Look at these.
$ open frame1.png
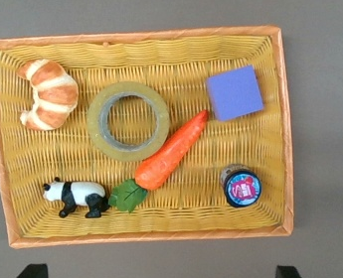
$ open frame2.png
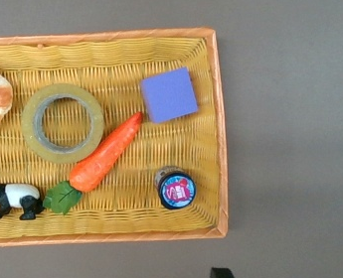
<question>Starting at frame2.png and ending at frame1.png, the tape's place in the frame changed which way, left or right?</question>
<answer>right</answer>
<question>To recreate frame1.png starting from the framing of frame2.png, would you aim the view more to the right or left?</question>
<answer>left</answer>
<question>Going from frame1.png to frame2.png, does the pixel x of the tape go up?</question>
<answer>no</answer>
